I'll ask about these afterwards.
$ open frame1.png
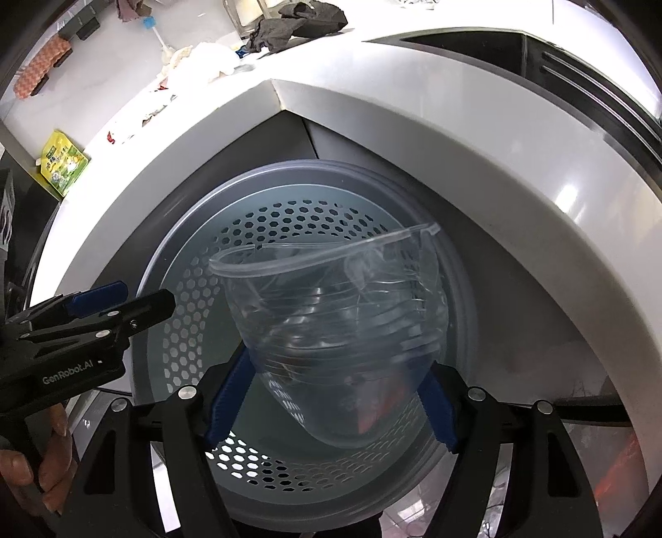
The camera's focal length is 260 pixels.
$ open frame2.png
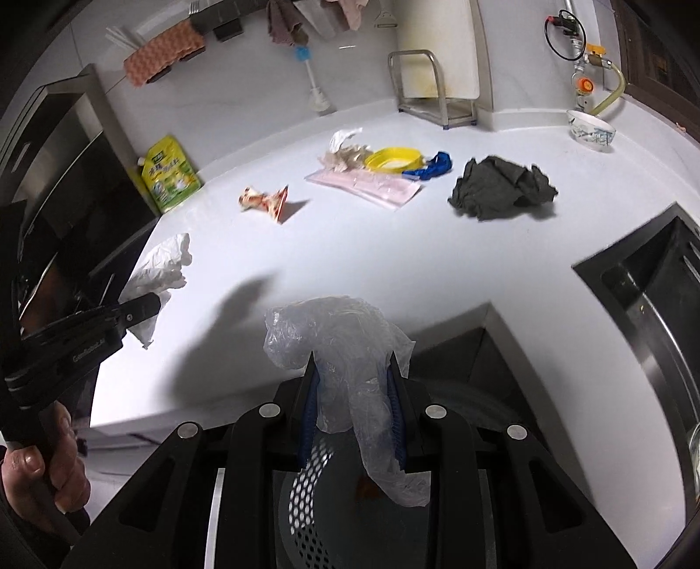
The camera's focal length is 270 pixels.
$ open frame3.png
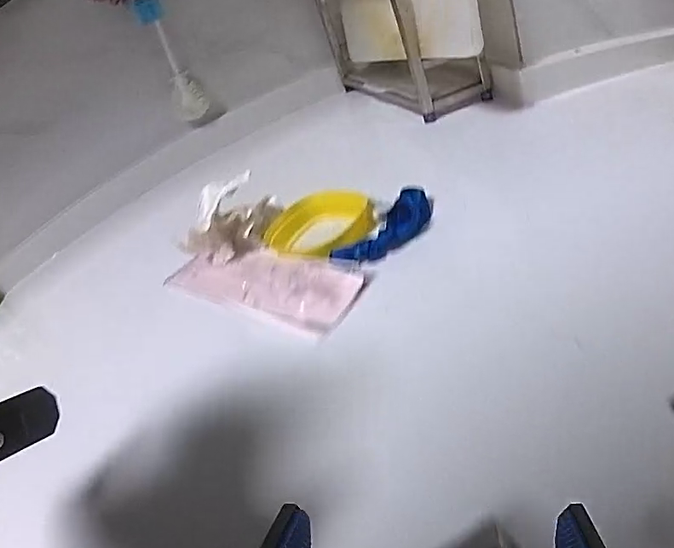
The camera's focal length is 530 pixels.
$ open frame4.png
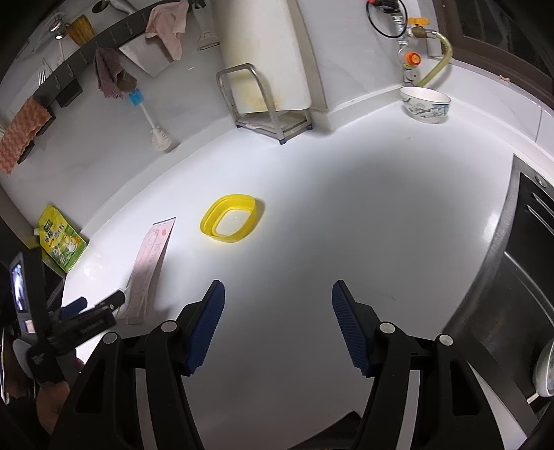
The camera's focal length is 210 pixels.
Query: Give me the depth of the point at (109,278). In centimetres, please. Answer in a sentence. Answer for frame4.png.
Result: The point at (109,278) lies at roughly 28.9 cm from the camera.
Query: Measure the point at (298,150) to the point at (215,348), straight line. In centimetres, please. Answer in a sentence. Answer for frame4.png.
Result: The direct distance between the point at (298,150) and the point at (215,348) works out to 32.0 cm.
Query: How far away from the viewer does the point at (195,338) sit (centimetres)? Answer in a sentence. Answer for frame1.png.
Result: The point at (195,338) lies at roughly 24.0 cm from the camera.
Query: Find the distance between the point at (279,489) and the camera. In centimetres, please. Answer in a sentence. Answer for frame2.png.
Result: The camera is separated from the point at (279,489) by 20.3 cm.
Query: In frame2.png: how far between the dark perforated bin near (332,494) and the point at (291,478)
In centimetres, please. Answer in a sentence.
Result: The distance from the dark perforated bin near (332,494) to the point at (291,478) is 11.5 cm.
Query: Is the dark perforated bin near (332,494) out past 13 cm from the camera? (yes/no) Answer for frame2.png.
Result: yes
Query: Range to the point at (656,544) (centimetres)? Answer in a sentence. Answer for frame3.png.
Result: Seen from the camera, the point at (656,544) lies at a depth of 14.9 cm.
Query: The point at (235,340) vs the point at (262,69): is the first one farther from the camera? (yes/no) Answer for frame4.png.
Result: no
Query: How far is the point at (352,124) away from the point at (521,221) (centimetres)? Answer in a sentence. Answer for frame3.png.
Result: The straight-line distance between the point at (352,124) and the point at (521,221) is 29.1 cm.
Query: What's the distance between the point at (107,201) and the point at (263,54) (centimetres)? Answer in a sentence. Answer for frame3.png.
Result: In the real scene, the point at (107,201) and the point at (263,54) are separated by 26.4 cm, point to point.
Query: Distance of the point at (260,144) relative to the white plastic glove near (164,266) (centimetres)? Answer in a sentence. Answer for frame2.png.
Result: The white plastic glove near (164,266) and the point at (260,144) sit about 51.5 cm from each other.
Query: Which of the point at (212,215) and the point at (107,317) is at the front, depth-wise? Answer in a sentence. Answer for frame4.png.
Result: Comparing the point at (212,215) with the point at (107,317), the nearer to the camera is the point at (107,317).
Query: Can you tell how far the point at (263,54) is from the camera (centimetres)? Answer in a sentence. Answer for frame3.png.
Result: In camera coordinates, the point at (263,54) has a depth of 62.9 cm.
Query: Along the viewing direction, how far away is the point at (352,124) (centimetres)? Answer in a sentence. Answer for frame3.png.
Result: The estimated depth of the point at (352,124) from the camera is 56.9 cm.
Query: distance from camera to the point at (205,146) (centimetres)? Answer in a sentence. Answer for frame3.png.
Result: The distance between the lens and the point at (205,146) is 65.3 cm.
